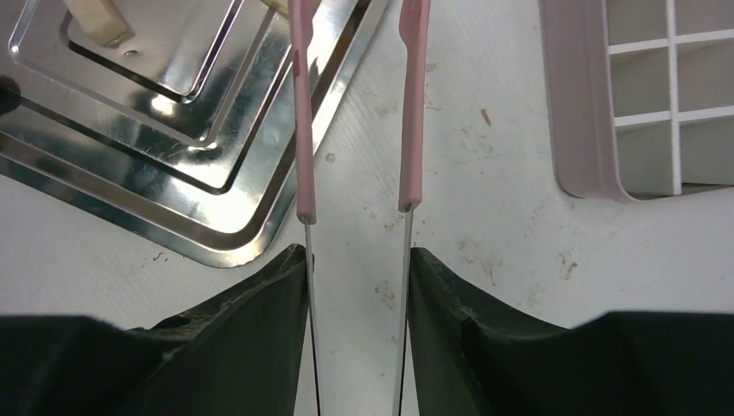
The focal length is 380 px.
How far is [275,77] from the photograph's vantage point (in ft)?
0.799

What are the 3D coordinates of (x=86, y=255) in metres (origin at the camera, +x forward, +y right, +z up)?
(0.242, -0.181, -0.031)

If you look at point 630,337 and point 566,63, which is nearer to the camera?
point 630,337

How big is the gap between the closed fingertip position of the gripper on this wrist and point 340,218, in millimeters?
107

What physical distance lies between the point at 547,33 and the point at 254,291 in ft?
0.848

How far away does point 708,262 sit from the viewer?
0.923 feet

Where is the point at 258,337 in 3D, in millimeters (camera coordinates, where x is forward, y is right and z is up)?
(77, -22, -27)

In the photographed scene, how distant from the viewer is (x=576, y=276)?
0.273m

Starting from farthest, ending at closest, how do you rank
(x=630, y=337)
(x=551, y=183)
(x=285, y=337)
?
1. (x=551, y=183)
2. (x=285, y=337)
3. (x=630, y=337)

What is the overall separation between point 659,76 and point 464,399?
241 millimetres

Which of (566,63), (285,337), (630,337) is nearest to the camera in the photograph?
(630,337)

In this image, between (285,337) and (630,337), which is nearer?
(630,337)

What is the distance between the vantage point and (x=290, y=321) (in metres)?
0.109

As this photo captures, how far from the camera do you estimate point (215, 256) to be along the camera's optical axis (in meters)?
0.244

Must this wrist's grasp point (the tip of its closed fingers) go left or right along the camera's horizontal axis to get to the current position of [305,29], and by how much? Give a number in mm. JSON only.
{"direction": "left", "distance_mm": 19}

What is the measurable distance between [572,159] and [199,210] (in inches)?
9.73

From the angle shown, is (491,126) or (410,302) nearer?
(410,302)

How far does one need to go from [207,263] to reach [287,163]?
84 mm

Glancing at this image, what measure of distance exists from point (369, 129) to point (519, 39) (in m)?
0.121

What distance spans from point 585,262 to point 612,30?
15.5 cm

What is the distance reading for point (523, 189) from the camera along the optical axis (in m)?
0.264

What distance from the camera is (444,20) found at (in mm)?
250

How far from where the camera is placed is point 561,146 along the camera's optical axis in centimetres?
25.4

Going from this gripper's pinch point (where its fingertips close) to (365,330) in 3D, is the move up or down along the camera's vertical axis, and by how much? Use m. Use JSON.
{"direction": "down", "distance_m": 0.068}

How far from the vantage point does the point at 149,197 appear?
0.796 feet

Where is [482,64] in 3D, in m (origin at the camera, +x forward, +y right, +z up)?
(0.254, 0.080, 0.097)

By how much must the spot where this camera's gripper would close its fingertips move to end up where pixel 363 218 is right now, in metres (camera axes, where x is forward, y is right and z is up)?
(0.107, 0.002, 0.010)
